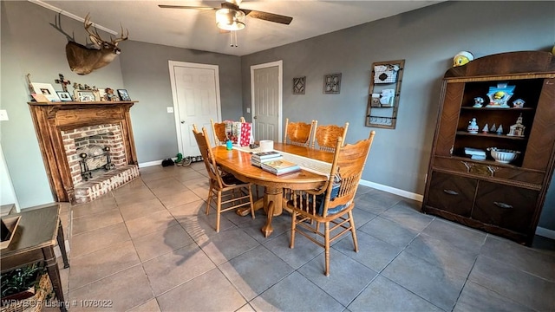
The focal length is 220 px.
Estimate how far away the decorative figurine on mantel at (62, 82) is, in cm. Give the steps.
Endpoints: (54, 79), (68, 91)
True size ≈ 22.4 cm
Apparent size = √((68 − 54)² + (91 − 79)²) = 18 px
Distance = focal length × true size ÷ apparent size = 220 × 22.4 ÷ 18 = 273.8 cm
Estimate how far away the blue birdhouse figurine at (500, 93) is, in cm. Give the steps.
Endpoints: (486, 94), (513, 94)
True size ≈ 25.1 cm
Apparent size = 513 − 486 = 27 px
Distance = focal length × true size ÷ apparent size = 220 × 25.1 ÷ 27 = 204.5 cm
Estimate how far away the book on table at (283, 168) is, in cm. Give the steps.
Endpoints: (260, 166), (300, 168)
True size ≈ 32.2 cm
Apparent size = √((300 − 260)² + (168 − 166)²) = 40 px
Distance = focal length × true size ÷ apparent size = 220 × 32.2 ÷ 40 = 177.1 cm
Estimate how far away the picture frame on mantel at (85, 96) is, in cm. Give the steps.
Endpoints: (73, 95), (99, 96)
True size ≈ 35.8 cm
Apparent size = √((99 − 73)² + (96 − 95)²) = 26 px
Distance = focal length × true size ÷ apparent size = 220 × 35.8 ÷ 26 = 302.9 cm
